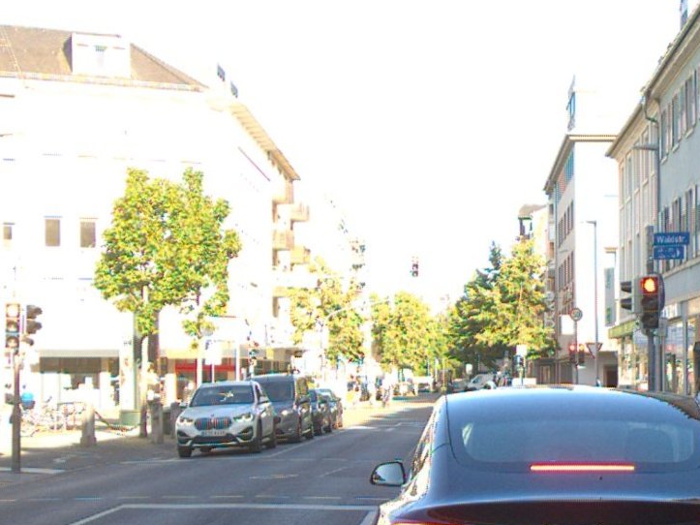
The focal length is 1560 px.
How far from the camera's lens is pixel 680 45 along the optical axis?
46.8 meters

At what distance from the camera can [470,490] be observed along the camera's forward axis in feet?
19.3

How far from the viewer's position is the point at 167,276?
1799 inches

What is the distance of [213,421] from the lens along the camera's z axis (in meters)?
34.7

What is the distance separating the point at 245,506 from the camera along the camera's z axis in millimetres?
18822

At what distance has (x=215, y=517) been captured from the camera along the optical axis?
17.5 m

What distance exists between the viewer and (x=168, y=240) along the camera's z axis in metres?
46.0
